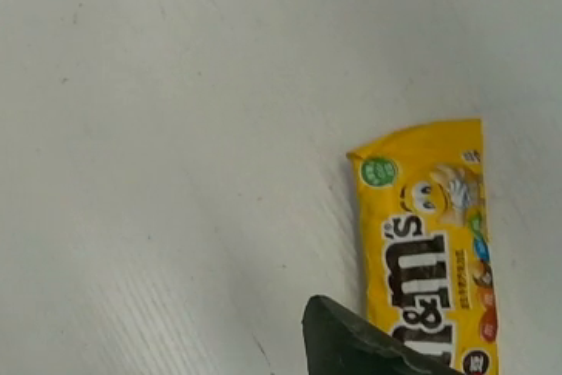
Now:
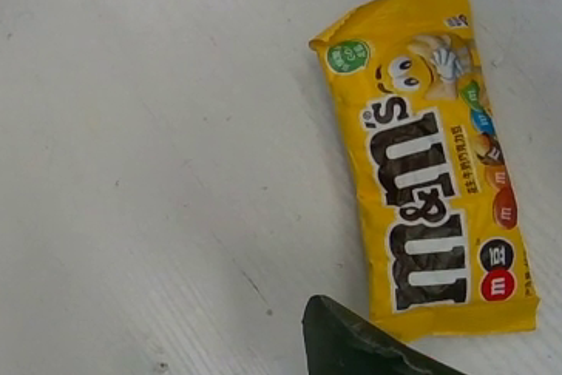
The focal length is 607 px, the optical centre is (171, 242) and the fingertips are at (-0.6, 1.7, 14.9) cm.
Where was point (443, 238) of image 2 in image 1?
[436, 342]
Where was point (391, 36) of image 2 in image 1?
[417, 161]
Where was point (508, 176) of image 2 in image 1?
[495, 299]
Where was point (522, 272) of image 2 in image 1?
out of view
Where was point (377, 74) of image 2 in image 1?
[401, 194]
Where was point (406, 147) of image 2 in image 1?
[416, 259]
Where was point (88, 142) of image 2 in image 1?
[127, 194]
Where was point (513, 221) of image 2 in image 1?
[493, 337]
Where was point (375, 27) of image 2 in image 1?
[405, 150]
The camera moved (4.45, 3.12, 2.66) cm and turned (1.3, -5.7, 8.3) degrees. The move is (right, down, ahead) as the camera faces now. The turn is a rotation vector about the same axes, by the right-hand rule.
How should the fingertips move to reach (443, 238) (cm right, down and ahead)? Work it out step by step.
In image 1: (436, 342)
Lens distortion: small
With the camera's turn undone = (436, 342) rotated by (-1.3, 5.7, -8.3) degrees = (526, 316)
Shift in x = 526 - 443 = 83 px
Pixels from centre = 526 - 171 = 355 px
Depth = (focal length * move right - pixels from centre * move ahead) / shift = (607 * 4.45 - 355 * 2.66) / 83 = (2701.15 - 944.3) / 83 = 1756.85 / 83 = 21.2 cm
Right of the camera = (x - centre x) * depth / focal length = (443 - 171) * 21.2 / 607 = 9.5 cm
Down from the camera = (y - centre y) * depth / focal length = (238 - 242) * 21.2 / 607 = -0.1 cm
From the fingertips = (right, down, depth) - fingertips = (9.5, -0.1, 21.2) - (-0.6, 1.7, 14.9) = (10.1, -1.8, 6.3) cm
Between the fingers? no
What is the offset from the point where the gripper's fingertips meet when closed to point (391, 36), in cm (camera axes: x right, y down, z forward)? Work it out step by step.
In image 1: (417, 161)
Lens distortion: small
With the camera's turn undone = (417, 161) rotated by (-1.3, 5.7, -8.3) degrees = (475, 131)
Shift in y = 131 - 36 = 95 px
Pixels from centre = 131 - 242 = -111 px
Depth = (focal length * move down - pixels from centre * move ahead) / shift = (607 * 3.12 - (-111) * 2.66) / 95 = (1893.84 - (-295.26)) / 95 = 2189.1 / 95 = 23.0 cm
Right of the camera: about 8.4 cm
Down from the camera: about -7.9 cm
From the fingertips = (right, down, depth) - fingertips = (8.4, -7.9, 23.0) - (-0.6, 1.7, 14.9) = (9.0, -9.6, 8.1) cm
Between the fingers? no
